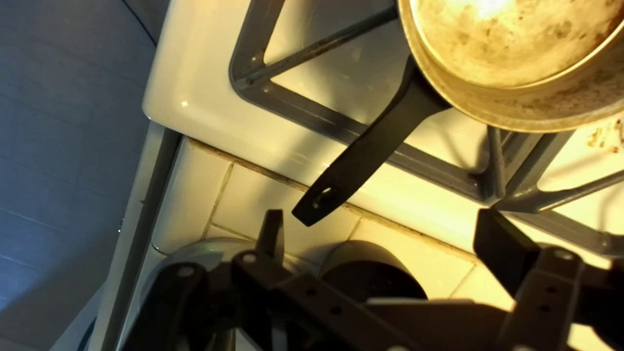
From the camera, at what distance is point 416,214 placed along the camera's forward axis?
0.979 feet

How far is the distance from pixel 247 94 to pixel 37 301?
1691 millimetres

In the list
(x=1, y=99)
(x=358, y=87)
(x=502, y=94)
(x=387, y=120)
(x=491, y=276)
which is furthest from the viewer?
(x=1, y=99)

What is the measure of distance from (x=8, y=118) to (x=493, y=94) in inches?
56.74

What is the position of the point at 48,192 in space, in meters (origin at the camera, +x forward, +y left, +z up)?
(1.252, 0.933, -0.052)

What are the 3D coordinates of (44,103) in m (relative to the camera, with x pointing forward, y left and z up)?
(1.129, 0.853, 0.237)

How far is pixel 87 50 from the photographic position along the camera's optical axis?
106.6cm

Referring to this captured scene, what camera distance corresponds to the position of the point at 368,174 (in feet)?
0.59

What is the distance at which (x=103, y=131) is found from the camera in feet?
3.83

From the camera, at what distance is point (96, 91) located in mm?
1114

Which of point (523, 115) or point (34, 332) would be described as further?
point (34, 332)

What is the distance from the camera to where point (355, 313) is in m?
0.08

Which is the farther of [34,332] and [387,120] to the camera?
[34,332]

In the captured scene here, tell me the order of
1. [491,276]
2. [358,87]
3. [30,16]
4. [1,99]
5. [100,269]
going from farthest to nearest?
1. [100,269]
2. [1,99]
3. [30,16]
4. [491,276]
5. [358,87]

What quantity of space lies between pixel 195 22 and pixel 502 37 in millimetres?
195

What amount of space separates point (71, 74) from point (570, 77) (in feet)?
4.21

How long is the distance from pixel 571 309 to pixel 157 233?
0.29 metres

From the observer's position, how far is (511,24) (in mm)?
214

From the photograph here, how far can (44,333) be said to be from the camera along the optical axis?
4.959ft

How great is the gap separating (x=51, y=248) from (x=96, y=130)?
53.5 cm

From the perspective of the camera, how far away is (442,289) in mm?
324

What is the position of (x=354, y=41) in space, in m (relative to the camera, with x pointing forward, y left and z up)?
(0.252, -0.028, 0.096)

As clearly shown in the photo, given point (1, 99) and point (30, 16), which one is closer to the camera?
point (30, 16)
